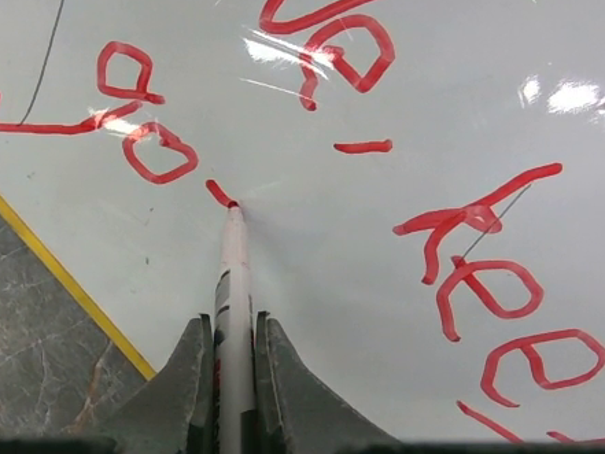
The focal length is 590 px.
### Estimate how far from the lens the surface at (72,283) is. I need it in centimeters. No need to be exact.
22 centimeters from the camera.

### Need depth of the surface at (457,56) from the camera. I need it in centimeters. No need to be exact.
It's about 16 centimeters away.

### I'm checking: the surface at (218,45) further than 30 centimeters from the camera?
No

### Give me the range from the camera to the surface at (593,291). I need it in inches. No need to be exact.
7 inches or so.

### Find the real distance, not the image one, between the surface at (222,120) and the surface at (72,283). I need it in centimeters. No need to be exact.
Looks like 9 centimeters.

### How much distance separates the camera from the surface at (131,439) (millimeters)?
Estimated at 72 millimeters.

